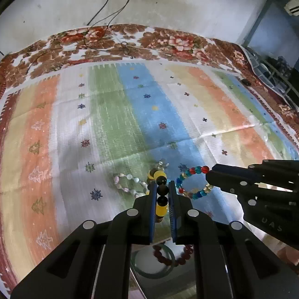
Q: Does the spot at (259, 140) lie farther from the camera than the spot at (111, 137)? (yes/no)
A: Yes
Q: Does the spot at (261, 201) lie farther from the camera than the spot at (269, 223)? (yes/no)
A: Yes
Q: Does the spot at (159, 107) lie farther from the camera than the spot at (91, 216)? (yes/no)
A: Yes
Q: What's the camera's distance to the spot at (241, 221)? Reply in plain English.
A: The depth is 9.3 in.
